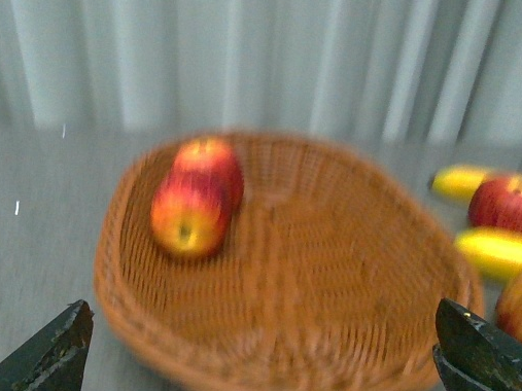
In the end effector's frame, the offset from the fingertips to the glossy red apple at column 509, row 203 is 24.6 centimetres to the right, 9.6 centimetres down and 23.9 centimetres forward.
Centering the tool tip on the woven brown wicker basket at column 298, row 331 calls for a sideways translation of 4.4 centimetres to the right.
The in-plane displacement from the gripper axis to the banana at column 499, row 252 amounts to 22.0 centimetres to the right and 11.9 centimetres down.
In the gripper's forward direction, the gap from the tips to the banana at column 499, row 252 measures 19.6 centimetres.
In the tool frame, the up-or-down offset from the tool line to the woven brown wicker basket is 13.3 centimetres down.
